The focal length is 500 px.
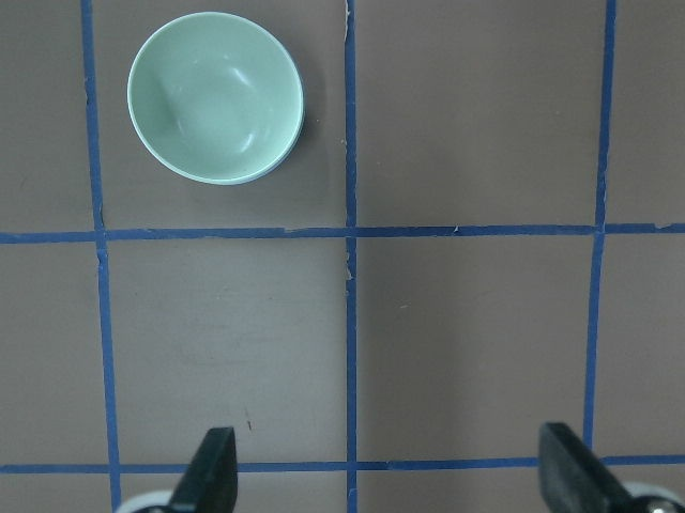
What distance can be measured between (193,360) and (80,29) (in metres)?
0.329

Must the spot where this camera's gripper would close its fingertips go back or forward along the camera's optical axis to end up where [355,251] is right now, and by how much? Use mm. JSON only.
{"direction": "forward", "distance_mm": 320}

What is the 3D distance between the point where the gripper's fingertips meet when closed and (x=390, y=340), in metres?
0.333

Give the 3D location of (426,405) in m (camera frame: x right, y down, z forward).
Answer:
(0.080, 0.152, 0.500)

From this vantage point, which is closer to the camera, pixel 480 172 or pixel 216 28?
pixel 216 28

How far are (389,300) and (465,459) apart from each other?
0.602 feet

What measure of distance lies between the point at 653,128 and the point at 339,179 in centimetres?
30.3

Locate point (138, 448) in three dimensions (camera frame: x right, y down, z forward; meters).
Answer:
(-0.212, 0.196, 0.501)

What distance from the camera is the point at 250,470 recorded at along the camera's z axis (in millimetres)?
505

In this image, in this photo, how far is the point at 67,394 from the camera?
0.494 m

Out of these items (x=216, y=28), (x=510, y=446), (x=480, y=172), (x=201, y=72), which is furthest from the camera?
(x=510, y=446)

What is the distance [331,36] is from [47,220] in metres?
0.321

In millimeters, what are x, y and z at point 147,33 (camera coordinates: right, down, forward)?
(-185, -206, 457)

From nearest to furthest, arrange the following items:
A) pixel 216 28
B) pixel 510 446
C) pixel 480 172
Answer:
pixel 216 28
pixel 480 172
pixel 510 446

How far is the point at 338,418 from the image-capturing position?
500 mm

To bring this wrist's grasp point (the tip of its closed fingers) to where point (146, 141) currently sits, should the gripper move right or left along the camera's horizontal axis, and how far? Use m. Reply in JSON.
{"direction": "left", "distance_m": 0.177}

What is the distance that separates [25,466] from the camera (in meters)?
0.502

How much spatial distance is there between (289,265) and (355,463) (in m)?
0.214

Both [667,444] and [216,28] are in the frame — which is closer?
[216,28]

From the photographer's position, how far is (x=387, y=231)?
47.9cm

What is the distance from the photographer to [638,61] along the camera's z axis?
0.463 m

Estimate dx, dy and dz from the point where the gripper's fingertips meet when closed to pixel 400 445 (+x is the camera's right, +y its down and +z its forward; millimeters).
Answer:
(43, 135, 344)

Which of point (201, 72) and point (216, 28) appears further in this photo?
point (201, 72)

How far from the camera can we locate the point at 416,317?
489mm

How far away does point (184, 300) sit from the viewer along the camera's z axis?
48.5cm

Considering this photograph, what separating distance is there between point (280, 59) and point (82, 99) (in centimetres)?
19.7

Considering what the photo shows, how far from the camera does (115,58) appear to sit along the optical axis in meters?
0.458
